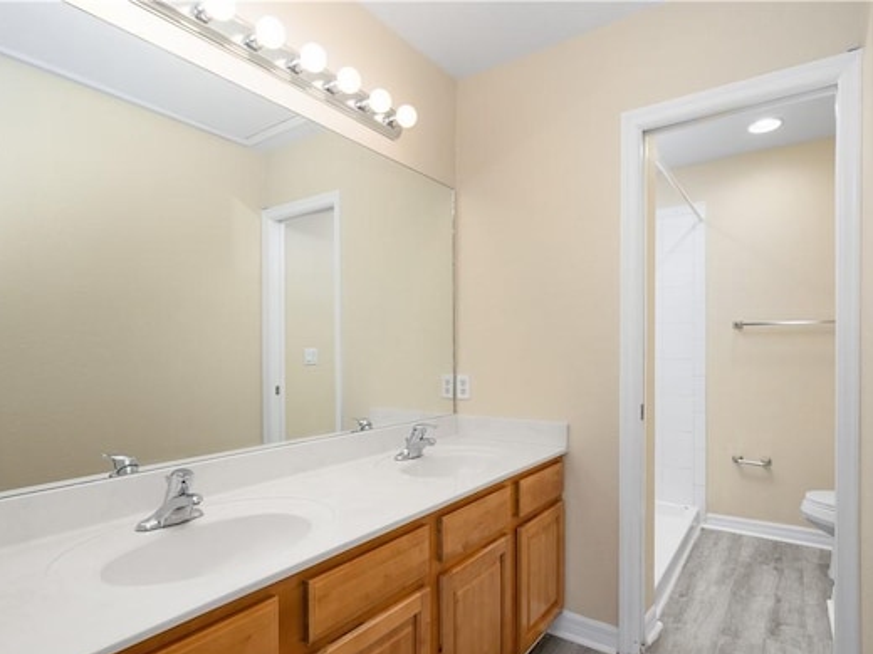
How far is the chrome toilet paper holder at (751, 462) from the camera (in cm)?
309.0
